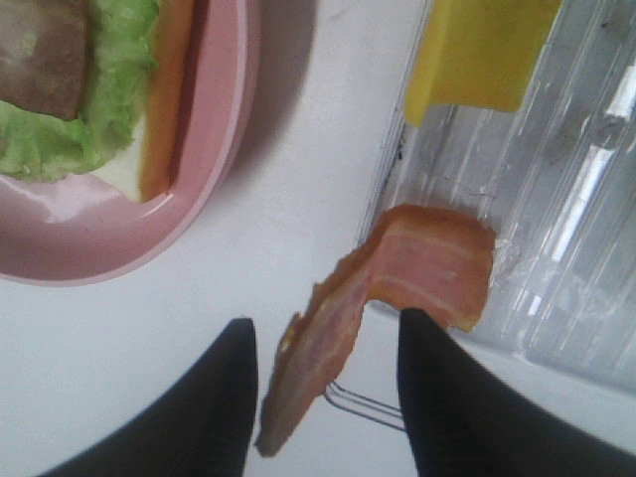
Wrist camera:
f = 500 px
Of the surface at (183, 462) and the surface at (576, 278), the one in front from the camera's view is the surface at (183, 462).
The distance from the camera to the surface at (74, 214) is 0.22 meters.
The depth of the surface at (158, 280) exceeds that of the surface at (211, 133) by 0.05 meters.
